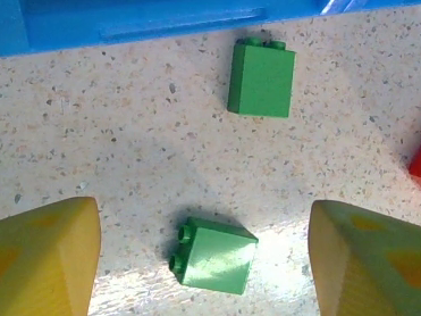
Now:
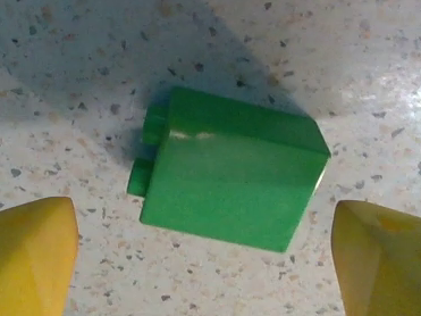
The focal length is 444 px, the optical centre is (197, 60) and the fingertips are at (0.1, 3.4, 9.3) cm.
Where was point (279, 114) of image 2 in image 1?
[233, 226]
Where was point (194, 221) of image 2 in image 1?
[204, 280]
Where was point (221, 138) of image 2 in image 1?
[217, 232]
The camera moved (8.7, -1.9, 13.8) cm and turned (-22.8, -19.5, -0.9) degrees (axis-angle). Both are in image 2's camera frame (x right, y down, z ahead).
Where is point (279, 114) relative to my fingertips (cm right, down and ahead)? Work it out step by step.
Match in image 1: (233, 226)
Lens distortion: small
With the camera's turn undone = (233, 226) rotated by (22.8, 19.5, 0.9) degrees = (388, 48)
Parallax in x = 388 − 279 = 109 px
Pixels from centre = 388 − 197 = 191 px
Depth = (focal length × move right − pixels from centre × move ahead) / parallax = (444 × 8.7 − 191 × 13.8) / 109 = (3862.8 − 2635.8) / 109 = 1227 / 109 = 11.3 cm
Right of the camera = (x − centre x) × depth / focal length = (279 − 197) × 11.3 / 444 = 2.1 cm
Down from the camera = (y − centre y) × depth / focal length = (114 − 60) × 11.3 / 444 = 1.4 cm
From the fingertips = (right, down, depth) − fingertips = (2.1, 1.4, 11.3) − (0.1, 3.4, 9.3) = (2.0, -2.0, 2.0) cm
Would the fingertips close on that exact spot? no
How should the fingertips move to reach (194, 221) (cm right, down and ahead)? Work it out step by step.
Match in image 1: (204, 280)
Lens distortion: small
With the camera's turn undone = (204, 280) rotated by (22.8, 19.5, 0.9) degrees = (353, 94)
Parallax in x = 353 − 194 = 159 px
Pixels from centre = 353 − 197 = 156 px
Depth = (focal length × move right − pixels from centre × move ahead) / parallax = (444 × 8.7 − 156 × 13.8) / 159 = (3862.8 − 2152.8) / 159 = 1710 / 159 = 10.8 cm
Right of the camera = (x − centre x) × depth / focal length = (194 − 197) × 10.8 / 444 = -0.1 cm
Down from the camera = (y − centre y) × depth / focal length = (221 − 60) × 10.8 / 444 = 3.9 cm
From the fingertips = (right, down, depth) − fingertips = (-0.1, 3.9, 10.8) − (0.1, 3.4, 9.3) = (-0.2, 0.5, 1.5) cm
Would the fingertips close on that exact spot? maybe
